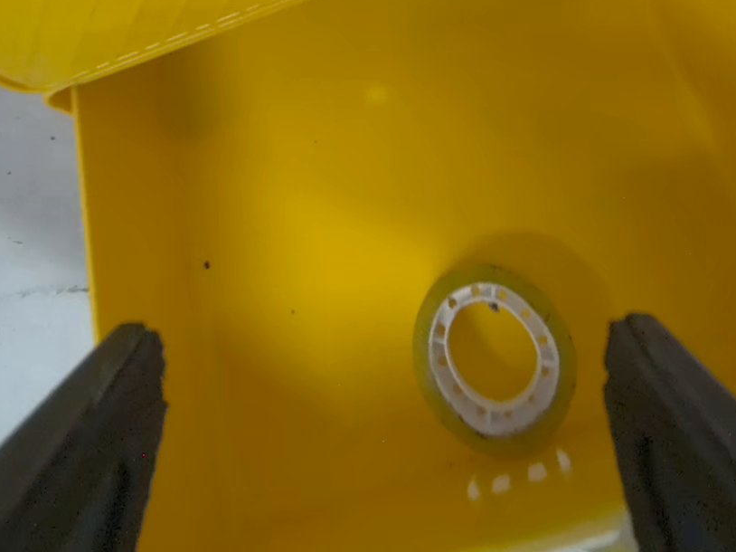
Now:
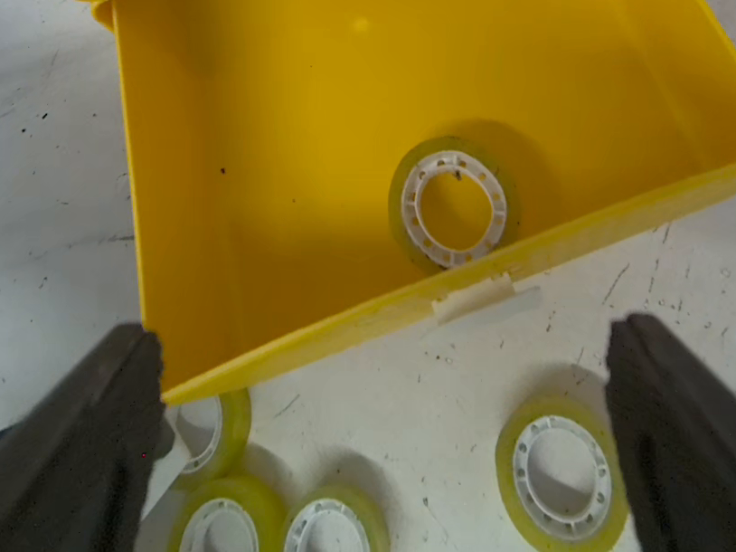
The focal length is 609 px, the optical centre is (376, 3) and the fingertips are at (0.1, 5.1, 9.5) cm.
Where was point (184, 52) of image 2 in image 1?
[162, 112]
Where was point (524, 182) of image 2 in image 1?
[580, 331]
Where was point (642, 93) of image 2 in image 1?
[717, 213]
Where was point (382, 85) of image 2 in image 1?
[402, 176]
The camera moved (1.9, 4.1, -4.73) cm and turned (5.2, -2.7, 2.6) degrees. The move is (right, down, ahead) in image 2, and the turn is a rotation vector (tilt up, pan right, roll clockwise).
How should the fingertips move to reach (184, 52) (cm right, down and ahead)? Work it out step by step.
Match in image 1: (162, 112)
Lens distortion: small
Without the rotation = (162, 112) rotated by (-5.2, 2.7, -2.6) degrees = (196, 177)
Shift in y = 177 − 52 = 125 px
Pixels from centre = 177 − 3 = 174 px
Depth = (focal length × move down − pixels from centre × move ahead) / shift = (609 × 4.1 − 174 × (-4.73)) / 125 = (2496.9 − (-823.02)) / 125 = 3319.92 / 125 = 26.6 cm
Right of the camera = (x − centre x) × depth / focal length = (184 − 376) × 26.6 / 609 = -8.4 cm
Down from the camera = (y − centre y) × depth / focal length = (52 − 3) × 26.6 / 609 = 2.1 cm
From the fingertips = (right, down, depth) − fingertips = (-8.4, 2.1, 26.6) − (0.1, 5.1, 9.5) = (-8.5, -3.0, 17.1) cm
If I closed now, would that point be between the fingertips? no
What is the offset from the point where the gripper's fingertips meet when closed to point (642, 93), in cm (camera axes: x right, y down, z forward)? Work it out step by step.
Match in image 1: (717, 213)
Lens distortion: small
Without the rotation = (717, 213) rotated by (-5.2, 2.7, -2.6) degrees = (780, 267)
Shift in y = 267 − 93 = 174 px
Pixels from centre = 267 − 3 = 264 px
Depth = (focal length × move down − pixels from centre × move ahead) / shift = (609 × 4.1 − 264 × (-4.73)) / 174 = (2496.9 − (-1248.72)) / 174 = 3745.62 / 174 = 21.5 cm
Right of the camera ≈ 9.4 cm
Down from the camera ≈ 3.0 cm
From the fingertips = (right, down, depth) − fingertips = (9.4, 3.0, 21.5) − (0.1, 5.1, 9.5) = (9.3, -2.1, 12.0) cm
If I closed now, would that point be between the fingertips? no
